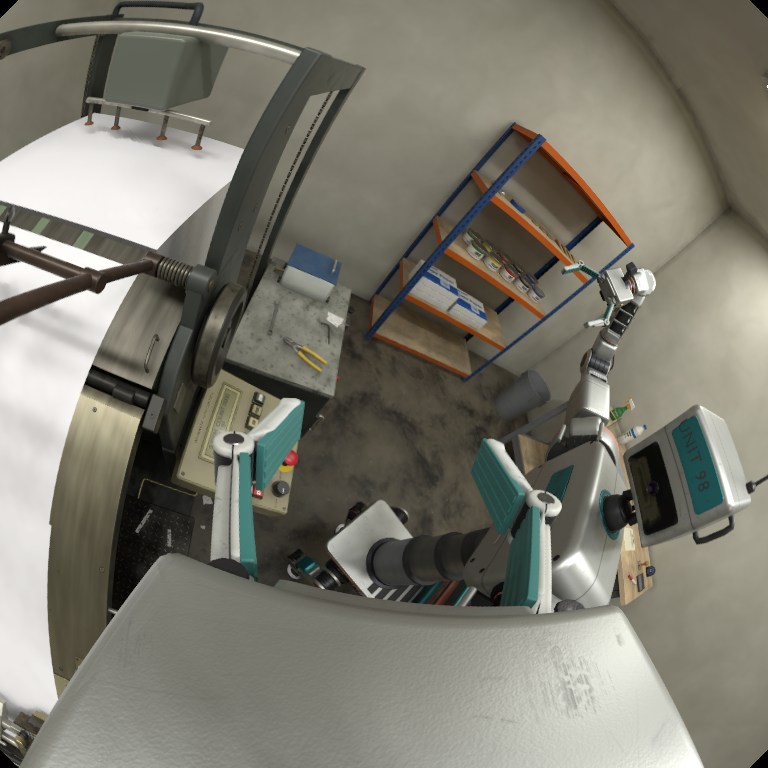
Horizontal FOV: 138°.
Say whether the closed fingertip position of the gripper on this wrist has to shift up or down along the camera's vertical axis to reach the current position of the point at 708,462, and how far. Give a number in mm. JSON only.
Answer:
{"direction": "down", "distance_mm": 70}

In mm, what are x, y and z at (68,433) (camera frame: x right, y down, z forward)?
(-436, 68, 284)

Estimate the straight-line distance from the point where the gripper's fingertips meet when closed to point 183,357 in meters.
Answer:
0.38

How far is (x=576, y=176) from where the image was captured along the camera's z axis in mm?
1235

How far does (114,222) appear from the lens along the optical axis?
0.38m

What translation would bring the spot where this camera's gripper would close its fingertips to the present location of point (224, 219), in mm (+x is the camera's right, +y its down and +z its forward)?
(-223, -261, 193)

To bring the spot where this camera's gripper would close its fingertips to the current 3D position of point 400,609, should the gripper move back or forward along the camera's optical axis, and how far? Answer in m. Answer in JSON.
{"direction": "back", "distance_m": 0.119}

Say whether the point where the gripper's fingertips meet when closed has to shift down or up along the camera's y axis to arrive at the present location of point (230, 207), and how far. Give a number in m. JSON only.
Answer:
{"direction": "up", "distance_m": 0.273}

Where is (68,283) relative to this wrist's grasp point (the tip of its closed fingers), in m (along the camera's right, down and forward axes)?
(-0.275, -0.121, 0.000)

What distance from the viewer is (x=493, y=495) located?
0.477 ft

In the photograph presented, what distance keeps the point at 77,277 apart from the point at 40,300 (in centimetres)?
6.2

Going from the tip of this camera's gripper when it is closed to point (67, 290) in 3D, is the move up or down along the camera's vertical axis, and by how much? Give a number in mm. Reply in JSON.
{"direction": "up", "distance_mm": 115}

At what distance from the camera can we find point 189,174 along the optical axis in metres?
0.55

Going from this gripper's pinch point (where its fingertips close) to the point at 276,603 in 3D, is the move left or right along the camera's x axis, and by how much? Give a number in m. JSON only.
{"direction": "left", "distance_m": 0.021}

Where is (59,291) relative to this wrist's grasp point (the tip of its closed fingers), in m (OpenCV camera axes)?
(-0.270, -0.111, -0.012)

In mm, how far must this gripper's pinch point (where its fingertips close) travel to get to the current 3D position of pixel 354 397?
1885

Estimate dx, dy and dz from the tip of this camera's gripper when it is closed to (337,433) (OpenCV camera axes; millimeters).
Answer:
(-276, 255, 1674)

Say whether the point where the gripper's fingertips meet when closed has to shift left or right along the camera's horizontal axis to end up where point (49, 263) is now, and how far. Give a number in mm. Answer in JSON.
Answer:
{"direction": "left", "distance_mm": 345}
